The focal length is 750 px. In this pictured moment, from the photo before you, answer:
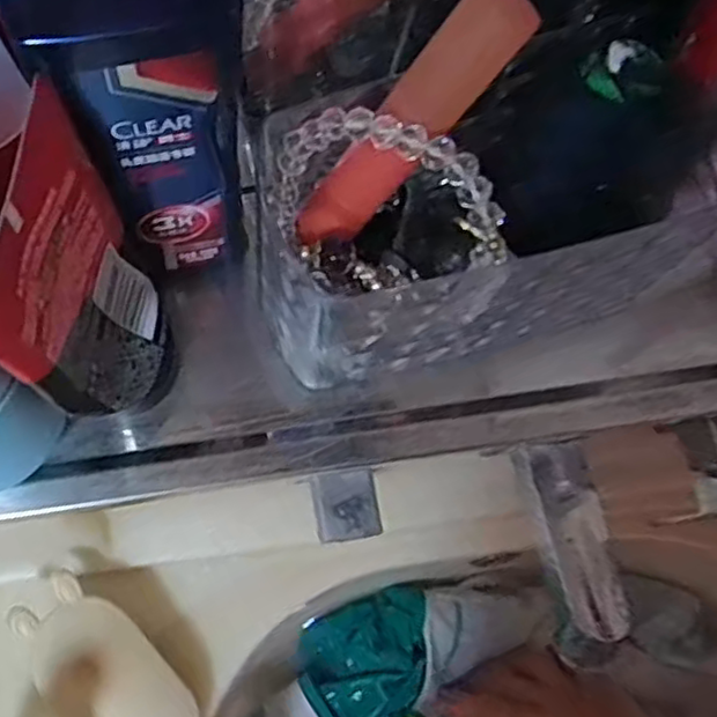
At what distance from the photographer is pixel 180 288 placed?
0.22 m

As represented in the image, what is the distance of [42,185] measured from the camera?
134mm

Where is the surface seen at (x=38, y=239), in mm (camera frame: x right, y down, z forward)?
(-62, -23, 136)

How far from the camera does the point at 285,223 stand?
0.21m

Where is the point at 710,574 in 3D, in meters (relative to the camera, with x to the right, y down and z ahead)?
(0.254, 0.157, 0.637)

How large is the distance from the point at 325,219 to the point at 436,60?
0.05 m

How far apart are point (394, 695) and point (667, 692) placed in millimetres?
219

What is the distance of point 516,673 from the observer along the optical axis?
0.62m

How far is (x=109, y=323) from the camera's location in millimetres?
183

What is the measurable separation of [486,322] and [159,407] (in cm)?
10.0

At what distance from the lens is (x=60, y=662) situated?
0.45 meters

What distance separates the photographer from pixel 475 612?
2.026 feet

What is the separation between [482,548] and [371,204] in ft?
1.36

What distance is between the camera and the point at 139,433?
225 millimetres

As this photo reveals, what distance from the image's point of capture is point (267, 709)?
1.934 ft

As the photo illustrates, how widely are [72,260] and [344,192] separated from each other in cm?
7.7

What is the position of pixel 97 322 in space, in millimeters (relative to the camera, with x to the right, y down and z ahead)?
(-65, -9, 176)
